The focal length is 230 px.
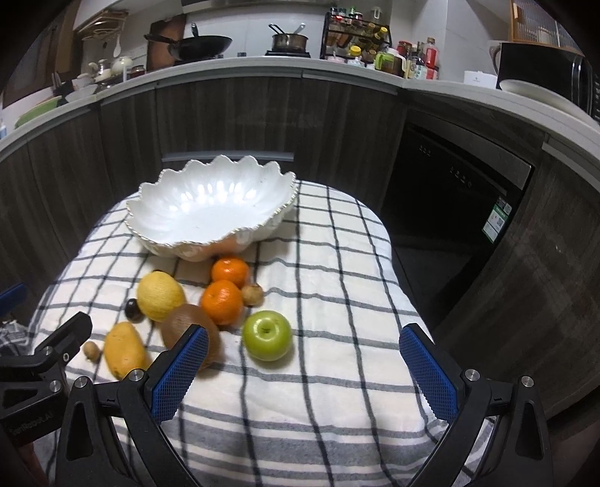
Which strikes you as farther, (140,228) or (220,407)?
(140,228)

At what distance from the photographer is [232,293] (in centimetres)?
22.7

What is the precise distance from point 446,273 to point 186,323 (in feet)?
1.873

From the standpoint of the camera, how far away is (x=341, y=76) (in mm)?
623

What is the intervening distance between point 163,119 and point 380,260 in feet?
3.178

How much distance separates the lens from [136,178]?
0.856m

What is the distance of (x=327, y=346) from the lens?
0.230 meters

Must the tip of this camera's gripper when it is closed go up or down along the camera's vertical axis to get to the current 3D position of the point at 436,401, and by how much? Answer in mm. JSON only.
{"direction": "down", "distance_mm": 18}

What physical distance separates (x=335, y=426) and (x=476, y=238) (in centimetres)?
45.2

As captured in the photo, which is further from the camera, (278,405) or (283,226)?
(283,226)

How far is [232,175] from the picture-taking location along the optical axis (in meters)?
0.437

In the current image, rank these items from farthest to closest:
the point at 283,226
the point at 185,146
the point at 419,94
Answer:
the point at 185,146 > the point at 419,94 > the point at 283,226

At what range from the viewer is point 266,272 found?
0.995ft

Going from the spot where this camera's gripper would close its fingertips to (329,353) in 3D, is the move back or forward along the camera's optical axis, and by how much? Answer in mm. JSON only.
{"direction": "forward", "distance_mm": 95}

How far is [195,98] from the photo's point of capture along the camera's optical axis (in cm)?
65.6

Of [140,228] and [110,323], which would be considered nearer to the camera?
[110,323]

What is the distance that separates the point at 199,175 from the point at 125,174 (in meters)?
0.822

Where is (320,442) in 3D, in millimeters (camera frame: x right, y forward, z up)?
(15, 152, -160)

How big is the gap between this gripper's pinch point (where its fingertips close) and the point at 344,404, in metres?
0.120

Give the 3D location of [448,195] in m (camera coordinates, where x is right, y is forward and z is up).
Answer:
(0.370, 0.493, 0.159)

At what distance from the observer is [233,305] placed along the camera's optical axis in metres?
0.222

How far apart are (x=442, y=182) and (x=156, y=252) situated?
2.126ft

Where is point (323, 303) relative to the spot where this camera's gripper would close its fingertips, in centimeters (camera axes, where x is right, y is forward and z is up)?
(2.3, 14.5, -1.8)

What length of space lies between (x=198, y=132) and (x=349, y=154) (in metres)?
0.617

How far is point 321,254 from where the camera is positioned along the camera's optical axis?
13.39 inches

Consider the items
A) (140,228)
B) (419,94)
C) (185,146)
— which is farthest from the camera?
(185,146)

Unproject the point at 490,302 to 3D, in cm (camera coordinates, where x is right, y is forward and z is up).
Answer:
(36.3, 33.5, -8.6)
